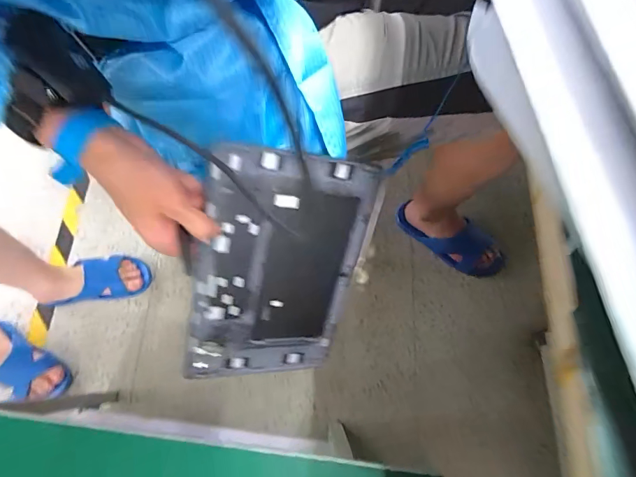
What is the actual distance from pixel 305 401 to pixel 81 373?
0.488 m

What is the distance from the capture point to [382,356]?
829mm

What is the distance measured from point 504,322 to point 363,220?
580 mm

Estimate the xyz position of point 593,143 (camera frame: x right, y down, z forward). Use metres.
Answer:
(0.098, -0.034, 0.138)

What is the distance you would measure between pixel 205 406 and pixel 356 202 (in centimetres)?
61.6

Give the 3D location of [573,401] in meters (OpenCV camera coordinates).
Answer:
(0.094, 0.060, 0.143)

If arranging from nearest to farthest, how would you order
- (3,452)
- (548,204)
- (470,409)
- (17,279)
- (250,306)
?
1. (548,204)
2. (250,306)
3. (3,452)
4. (17,279)
5. (470,409)

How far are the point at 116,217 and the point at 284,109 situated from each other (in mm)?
769

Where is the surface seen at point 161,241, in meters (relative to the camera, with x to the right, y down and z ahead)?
(-0.129, 0.003, 0.319)

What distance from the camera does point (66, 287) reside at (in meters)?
0.803

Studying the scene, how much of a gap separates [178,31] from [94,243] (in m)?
0.808

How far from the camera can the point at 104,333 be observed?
0.871 metres

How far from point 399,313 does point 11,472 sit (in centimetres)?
70.1

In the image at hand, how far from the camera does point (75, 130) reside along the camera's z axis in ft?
0.969

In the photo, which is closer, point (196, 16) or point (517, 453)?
point (196, 16)

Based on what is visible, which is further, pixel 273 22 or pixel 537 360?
pixel 537 360

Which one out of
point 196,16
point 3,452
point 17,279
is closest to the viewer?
point 196,16

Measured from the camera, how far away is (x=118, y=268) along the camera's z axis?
2.890ft

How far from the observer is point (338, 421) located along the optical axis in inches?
31.35

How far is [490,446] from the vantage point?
0.752m

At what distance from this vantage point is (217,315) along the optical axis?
398mm

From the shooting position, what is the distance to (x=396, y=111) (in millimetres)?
408

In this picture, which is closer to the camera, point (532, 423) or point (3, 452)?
point (3, 452)
